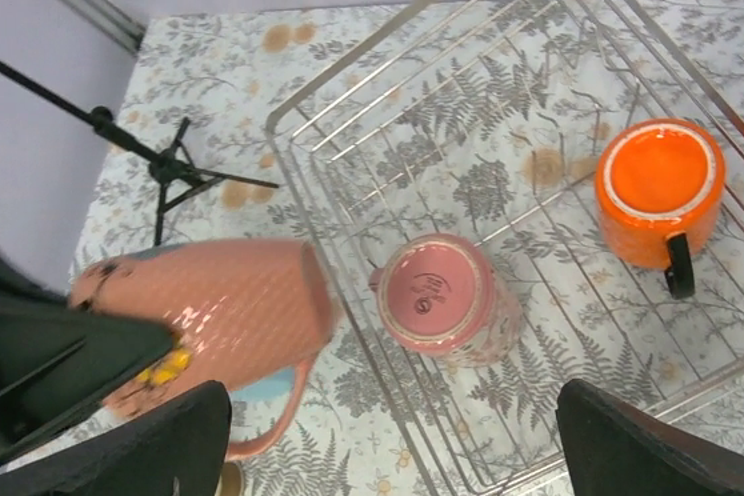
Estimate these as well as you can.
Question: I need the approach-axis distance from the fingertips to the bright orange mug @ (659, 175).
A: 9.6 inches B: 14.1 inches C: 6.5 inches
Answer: A

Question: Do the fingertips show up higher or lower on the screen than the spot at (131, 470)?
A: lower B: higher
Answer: B

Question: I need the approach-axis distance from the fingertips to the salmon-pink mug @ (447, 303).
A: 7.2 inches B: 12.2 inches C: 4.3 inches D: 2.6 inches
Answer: A

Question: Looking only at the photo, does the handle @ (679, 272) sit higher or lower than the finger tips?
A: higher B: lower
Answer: A

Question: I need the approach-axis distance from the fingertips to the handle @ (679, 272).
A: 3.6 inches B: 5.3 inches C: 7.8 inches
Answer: C

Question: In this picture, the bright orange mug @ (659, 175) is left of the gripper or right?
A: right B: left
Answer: A

